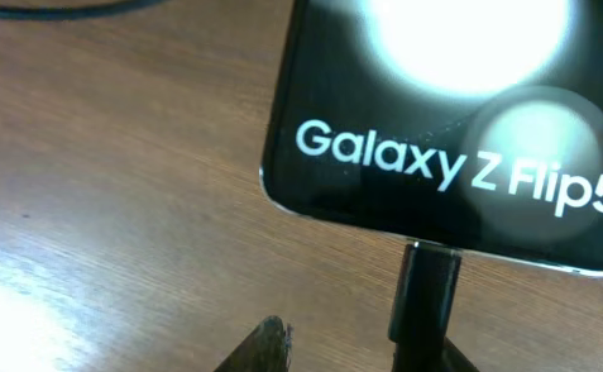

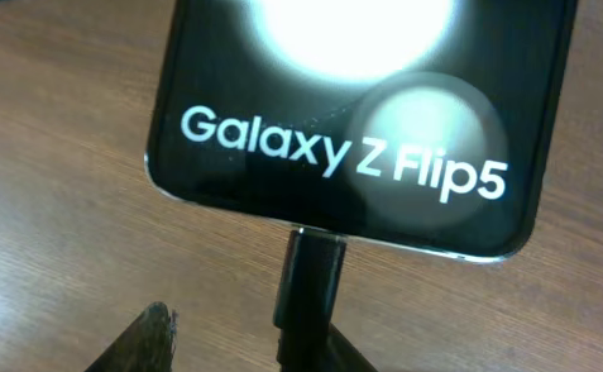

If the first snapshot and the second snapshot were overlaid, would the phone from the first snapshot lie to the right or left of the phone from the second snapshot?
right
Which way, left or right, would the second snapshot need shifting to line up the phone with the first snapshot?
right
